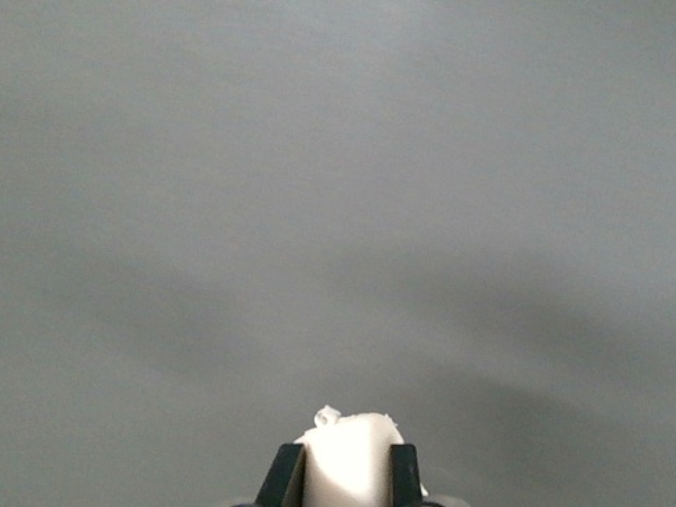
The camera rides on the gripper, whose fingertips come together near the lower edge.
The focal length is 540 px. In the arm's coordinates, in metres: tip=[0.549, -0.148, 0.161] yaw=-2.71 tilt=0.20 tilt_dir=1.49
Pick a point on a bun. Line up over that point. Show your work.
Bun: pixel (345, 504)
Going straight down, the gripper lands at: (348, 498)
Gap right in the picture ≈ 0.001 m
Gap up in the picture ≈ 0.010 m
Picture right, in the arm's axes = (cos(yaw), sin(yaw)) = (cos(-2.71), sin(-2.71)) = (-0.908, -0.418)
Picture up, in the arm's axes = (-sin(yaw), cos(yaw)) = (0.418, -0.908)
Move = gap right · picture right + gap up · picture up = 0.001 · (-0.908, -0.418) + 0.010 · (0.418, -0.908) = (0.003, -0.009) m
New position = tip + move = (0.549, -0.148) + (0.003, -0.009) = (0.552, -0.157) m
Distance to move = √(0.003² + (-0.009)²) = 0.009 m
Lined up before moving (within 0.02 m)? 0.009 < 0.02, so yes
